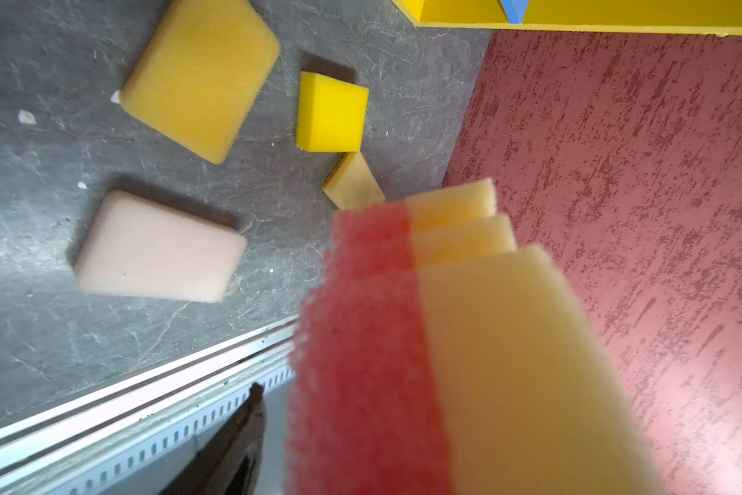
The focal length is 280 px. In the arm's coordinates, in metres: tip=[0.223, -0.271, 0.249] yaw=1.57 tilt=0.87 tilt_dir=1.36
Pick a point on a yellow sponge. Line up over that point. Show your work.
Yellow sponge: at (201, 73)
Going straight down, the gripper lands at: (138, 200)
Offset right in the picture ≈ 0.068 m
Offset up in the picture ≈ 0.072 m
Picture right, in the arm's axes = (cos(yaw), sin(yaw)) = (cos(1.57), sin(1.57)) = (0.001, 1.000)
Picture up, in the arm's axes = (-sin(yaw), cos(yaw)) = (-1.000, 0.001)
Move = offset right * picture right + offset up * picture up = 0.068 * (0.001, 1.000) + 0.072 * (-1.000, 0.001) = (-0.072, 0.068) m
Goal = tip + move = (0.223, -0.271) + (-0.072, 0.068) = (0.151, -0.203) m
Length of the move = sqrt((-0.072)^2 + 0.068^2) = 0.099 m
Already lined up (within 0.02 m)? 0.099 >= 0.02, so no
